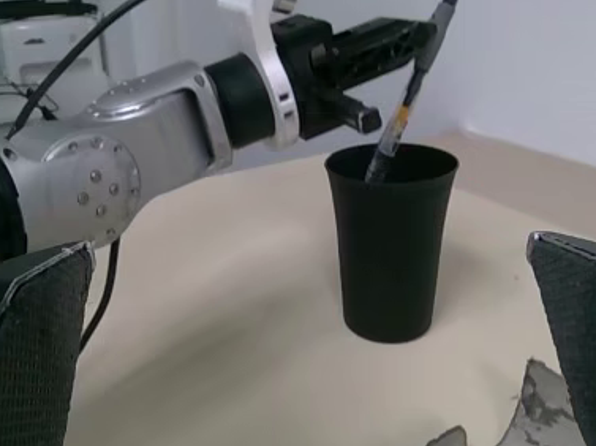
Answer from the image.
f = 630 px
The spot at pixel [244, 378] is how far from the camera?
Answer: 0.380 m
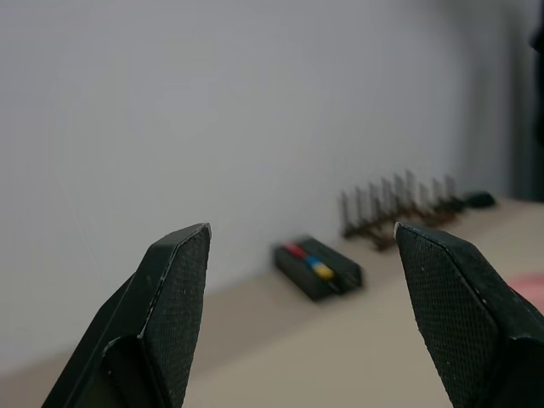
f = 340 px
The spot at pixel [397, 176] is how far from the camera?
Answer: 0.810 m
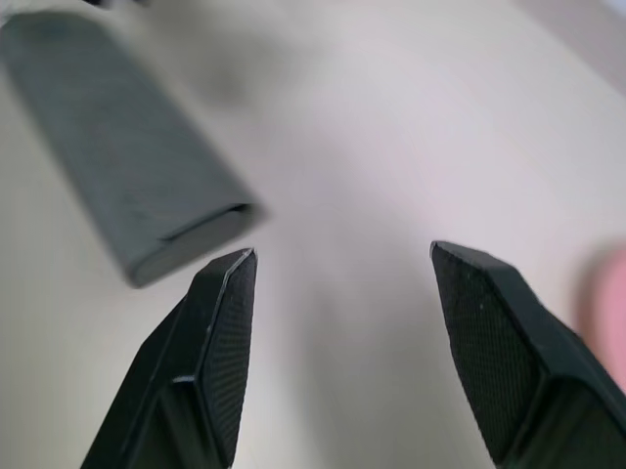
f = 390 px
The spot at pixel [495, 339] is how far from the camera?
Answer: 0.068 m
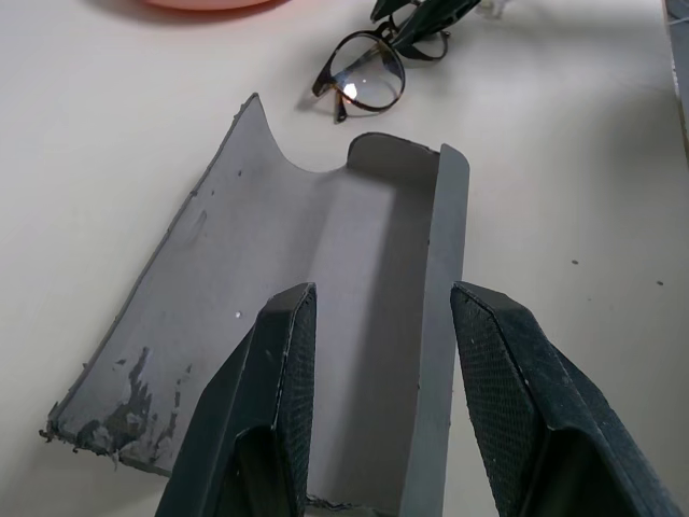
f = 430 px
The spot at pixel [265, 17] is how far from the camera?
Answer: 0.315 m
